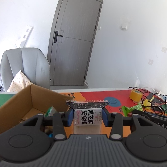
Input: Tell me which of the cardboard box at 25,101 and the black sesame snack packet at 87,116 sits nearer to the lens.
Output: the black sesame snack packet
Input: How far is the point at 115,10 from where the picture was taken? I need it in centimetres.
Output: 115.9cm
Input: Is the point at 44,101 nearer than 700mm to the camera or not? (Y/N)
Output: Y
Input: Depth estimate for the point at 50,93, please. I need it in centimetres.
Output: 27.8cm
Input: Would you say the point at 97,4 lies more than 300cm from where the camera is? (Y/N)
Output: N
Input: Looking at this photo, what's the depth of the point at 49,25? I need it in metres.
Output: 1.417m
